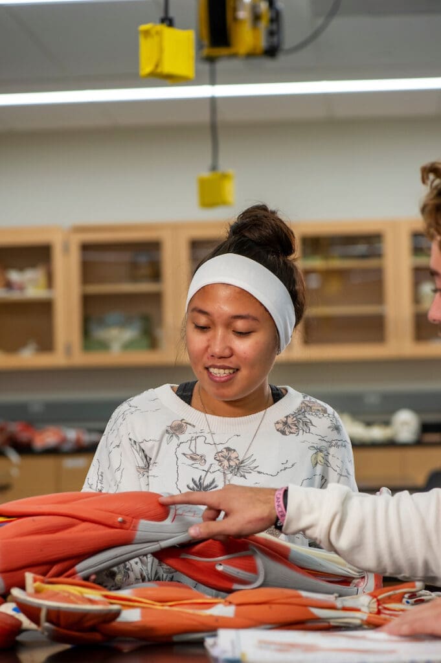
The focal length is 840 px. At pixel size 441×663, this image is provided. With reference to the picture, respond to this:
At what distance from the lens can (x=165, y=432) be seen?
1723 millimetres

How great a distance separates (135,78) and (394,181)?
2.41m

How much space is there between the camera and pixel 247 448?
1711 millimetres

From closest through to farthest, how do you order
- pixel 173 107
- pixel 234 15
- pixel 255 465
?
pixel 255 465, pixel 234 15, pixel 173 107

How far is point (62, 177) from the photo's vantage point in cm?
662

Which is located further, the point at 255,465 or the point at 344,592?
the point at 255,465

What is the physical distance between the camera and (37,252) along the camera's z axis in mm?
6359

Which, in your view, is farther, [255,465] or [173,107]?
[173,107]

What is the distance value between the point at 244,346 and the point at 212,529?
0.54 m

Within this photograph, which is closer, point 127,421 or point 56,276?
point 127,421

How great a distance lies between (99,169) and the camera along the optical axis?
21.7ft

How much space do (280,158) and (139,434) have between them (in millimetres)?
5135

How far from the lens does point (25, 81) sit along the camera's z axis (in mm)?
5137

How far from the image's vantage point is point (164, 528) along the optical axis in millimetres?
1281

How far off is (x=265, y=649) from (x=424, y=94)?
5.23m

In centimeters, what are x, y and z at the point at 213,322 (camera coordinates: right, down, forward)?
(-1, -2, 171)

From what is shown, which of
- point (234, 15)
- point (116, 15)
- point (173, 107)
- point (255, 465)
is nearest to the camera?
point (255, 465)

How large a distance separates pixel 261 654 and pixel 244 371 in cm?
78

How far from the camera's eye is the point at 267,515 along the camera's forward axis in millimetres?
1231

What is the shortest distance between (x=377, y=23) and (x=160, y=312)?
108 inches

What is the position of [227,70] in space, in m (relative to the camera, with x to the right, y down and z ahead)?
(0.04, -1.54, 4.94)

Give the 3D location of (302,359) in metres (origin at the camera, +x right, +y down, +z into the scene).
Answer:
(0.62, 0.21, 6.32)

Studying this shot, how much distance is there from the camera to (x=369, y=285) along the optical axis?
6234 mm
